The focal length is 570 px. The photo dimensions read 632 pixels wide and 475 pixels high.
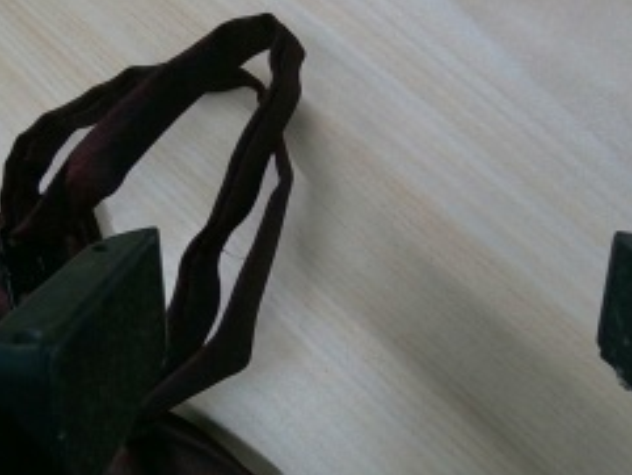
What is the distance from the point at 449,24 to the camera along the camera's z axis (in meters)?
0.16

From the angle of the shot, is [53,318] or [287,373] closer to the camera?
[53,318]

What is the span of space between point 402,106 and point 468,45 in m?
0.03

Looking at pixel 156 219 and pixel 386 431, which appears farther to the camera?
pixel 156 219

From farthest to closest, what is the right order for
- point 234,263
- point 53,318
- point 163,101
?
point 234,263, point 163,101, point 53,318

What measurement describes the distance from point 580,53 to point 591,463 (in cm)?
10.6

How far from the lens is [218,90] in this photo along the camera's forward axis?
0.571ft

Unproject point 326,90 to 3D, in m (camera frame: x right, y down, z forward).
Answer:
(0.003, -0.043, 0.167)

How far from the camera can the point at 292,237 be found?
0.541ft

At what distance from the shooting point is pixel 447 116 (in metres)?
0.16

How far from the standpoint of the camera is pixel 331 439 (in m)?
0.16

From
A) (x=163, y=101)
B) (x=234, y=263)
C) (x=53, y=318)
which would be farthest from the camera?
(x=234, y=263)

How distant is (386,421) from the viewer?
0.15m

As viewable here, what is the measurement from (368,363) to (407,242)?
3.5 centimetres

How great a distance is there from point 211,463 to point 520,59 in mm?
140

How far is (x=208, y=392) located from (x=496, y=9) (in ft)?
0.45

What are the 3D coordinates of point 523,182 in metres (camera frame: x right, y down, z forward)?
(0.056, -0.015, 0.151)

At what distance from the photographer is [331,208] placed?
163 mm

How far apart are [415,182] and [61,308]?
10.7 centimetres

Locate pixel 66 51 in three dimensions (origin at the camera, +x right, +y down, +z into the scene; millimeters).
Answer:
(-83, -63, 192)

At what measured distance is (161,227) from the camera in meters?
0.17

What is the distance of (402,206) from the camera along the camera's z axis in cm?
15.8
